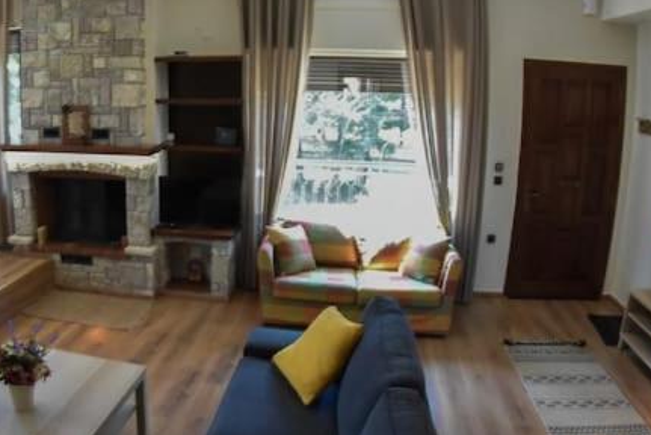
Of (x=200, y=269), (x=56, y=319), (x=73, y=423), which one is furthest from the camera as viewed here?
(x=200, y=269)

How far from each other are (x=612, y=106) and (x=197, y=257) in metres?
3.65

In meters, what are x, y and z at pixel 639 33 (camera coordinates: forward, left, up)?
(4.80, -2.31, 1.50)

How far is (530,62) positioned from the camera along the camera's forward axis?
4.71 metres

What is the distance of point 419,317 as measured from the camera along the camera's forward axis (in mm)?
4187

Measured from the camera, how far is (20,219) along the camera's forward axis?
4003mm

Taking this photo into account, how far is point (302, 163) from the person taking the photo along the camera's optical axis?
4.71 metres

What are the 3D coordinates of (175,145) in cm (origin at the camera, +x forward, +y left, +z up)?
(434, 138, 65)

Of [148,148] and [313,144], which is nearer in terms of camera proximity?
[148,148]

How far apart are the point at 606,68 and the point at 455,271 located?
2.17m

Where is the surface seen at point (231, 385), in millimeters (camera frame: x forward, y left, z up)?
(2574, 509, -821)

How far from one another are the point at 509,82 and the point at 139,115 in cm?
307

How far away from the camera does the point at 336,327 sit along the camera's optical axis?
8.96 feet

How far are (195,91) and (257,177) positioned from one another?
3.13 feet

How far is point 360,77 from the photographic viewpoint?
4555mm

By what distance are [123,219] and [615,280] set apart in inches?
166

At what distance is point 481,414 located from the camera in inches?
134

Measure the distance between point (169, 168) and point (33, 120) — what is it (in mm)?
1290

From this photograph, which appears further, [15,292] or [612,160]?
[612,160]

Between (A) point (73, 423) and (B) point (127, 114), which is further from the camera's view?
(B) point (127, 114)

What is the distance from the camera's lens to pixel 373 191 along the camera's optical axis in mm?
4806

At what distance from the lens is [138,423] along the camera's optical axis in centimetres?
260

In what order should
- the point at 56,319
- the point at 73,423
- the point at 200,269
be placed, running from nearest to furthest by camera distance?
the point at 73,423 < the point at 56,319 < the point at 200,269
